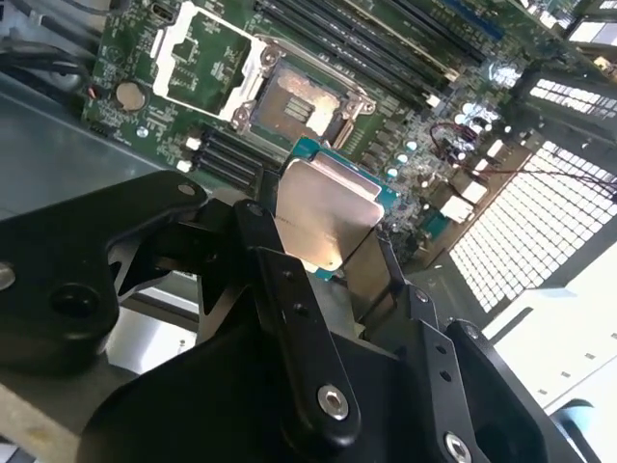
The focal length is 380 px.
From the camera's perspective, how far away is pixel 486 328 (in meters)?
0.235

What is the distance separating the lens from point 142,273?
3.72 inches

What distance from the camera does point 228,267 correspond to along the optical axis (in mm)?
98

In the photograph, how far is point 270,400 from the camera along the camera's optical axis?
0.219 feet

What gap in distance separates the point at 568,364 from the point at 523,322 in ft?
1.175

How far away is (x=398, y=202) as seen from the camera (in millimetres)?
336

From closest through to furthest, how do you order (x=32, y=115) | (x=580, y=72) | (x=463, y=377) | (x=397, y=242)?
1. (x=463, y=377)
2. (x=580, y=72)
3. (x=32, y=115)
4. (x=397, y=242)

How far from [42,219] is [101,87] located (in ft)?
0.833

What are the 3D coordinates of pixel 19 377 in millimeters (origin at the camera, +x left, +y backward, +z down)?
(42, -55, 21)

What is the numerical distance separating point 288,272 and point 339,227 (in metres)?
0.063

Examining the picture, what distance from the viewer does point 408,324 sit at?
0.327 feet

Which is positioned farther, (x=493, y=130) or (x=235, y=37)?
(x=493, y=130)

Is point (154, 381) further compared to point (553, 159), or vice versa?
point (553, 159)

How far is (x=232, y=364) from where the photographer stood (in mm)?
70

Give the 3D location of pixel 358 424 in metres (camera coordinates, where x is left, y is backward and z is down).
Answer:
(-0.008, -0.061, 0.031)

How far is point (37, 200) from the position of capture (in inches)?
12.42

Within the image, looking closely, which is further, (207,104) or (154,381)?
(207,104)

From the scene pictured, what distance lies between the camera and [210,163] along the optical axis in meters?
0.309

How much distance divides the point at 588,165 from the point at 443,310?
129mm

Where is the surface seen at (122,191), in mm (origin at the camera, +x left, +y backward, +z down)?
(45, -92, -10)

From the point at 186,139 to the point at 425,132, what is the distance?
189mm

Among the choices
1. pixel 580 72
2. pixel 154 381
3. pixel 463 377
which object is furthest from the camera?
pixel 580 72

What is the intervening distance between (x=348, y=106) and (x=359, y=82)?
19mm
